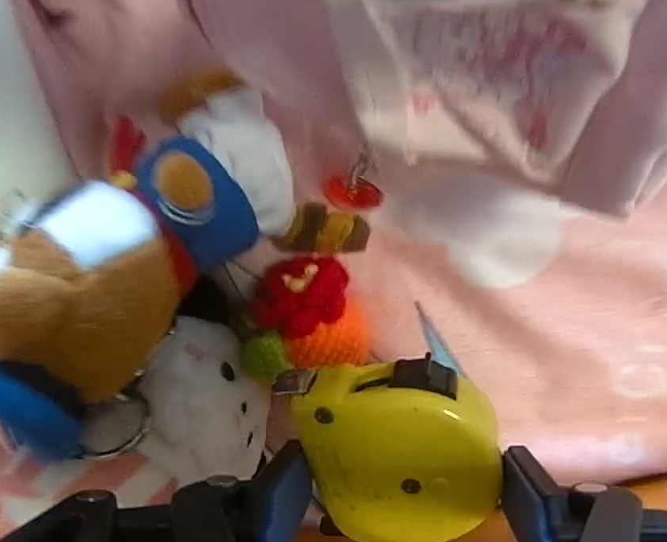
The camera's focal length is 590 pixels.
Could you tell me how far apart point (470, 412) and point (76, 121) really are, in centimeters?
14.2 centimeters
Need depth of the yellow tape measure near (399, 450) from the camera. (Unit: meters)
0.129 meters
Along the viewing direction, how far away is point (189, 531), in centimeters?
8.2 centimeters
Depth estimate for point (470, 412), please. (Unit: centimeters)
12.9 centimeters
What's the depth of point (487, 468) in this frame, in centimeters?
12.6 centimeters
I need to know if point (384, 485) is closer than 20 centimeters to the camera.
Yes
